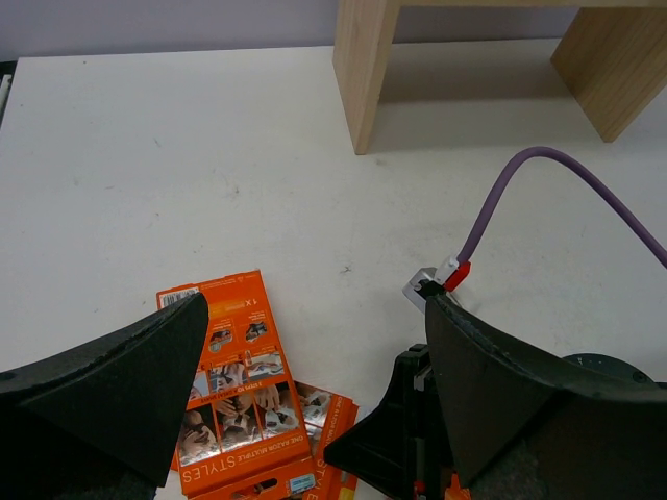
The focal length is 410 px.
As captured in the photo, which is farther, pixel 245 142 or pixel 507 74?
pixel 507 74

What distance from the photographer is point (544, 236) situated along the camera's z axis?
0.509 meters

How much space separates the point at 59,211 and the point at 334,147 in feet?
1.118

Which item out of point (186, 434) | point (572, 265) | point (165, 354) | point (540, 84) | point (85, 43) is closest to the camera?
point (165, 354)

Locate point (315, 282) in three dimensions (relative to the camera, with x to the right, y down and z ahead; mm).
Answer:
(-18, 31, 451)

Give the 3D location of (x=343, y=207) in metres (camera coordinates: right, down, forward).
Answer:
(0.015, -0.058, 0.504)

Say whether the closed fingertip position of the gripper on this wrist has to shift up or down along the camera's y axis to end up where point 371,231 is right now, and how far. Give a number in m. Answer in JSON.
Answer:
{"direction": "up", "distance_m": 0.045}

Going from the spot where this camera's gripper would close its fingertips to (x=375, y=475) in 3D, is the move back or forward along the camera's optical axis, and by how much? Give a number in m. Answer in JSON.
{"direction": "forward", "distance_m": 0.147}

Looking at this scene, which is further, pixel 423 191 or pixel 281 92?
pixel 281 92

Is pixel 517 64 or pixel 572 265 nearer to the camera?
pixel 572 265

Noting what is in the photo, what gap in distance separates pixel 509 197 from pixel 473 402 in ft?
1.613

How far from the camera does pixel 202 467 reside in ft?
1.010

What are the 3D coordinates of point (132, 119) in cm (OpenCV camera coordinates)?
(-26.6, -18.2, 54.6)

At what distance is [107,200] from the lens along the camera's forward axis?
48.0cm

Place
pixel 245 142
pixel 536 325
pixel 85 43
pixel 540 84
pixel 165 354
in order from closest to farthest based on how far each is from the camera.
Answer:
pixel 165 354
pixel 536 325
pixel 245 142
pixel 85 43
pixel 540 84

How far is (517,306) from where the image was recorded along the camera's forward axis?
1.500 feet

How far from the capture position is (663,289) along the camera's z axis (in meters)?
0.486

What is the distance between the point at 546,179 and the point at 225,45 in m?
0.516

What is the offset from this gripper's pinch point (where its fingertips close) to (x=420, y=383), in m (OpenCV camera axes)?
(0.061, 0.065, 0.109)

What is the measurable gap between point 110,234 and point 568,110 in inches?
26.60

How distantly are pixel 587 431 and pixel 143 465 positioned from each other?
0.094 metres

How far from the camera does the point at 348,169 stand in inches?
21.08

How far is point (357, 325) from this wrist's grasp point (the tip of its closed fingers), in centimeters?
28.9

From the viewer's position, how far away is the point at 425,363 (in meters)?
0.277

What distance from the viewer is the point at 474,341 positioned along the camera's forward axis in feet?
0.329

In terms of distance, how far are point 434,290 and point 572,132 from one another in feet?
1.625

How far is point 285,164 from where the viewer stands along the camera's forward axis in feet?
1.739
